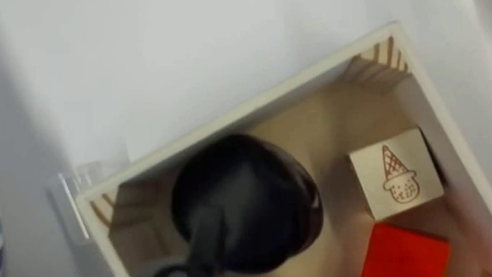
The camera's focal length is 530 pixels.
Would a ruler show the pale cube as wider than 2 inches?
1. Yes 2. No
2

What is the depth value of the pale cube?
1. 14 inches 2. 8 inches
2

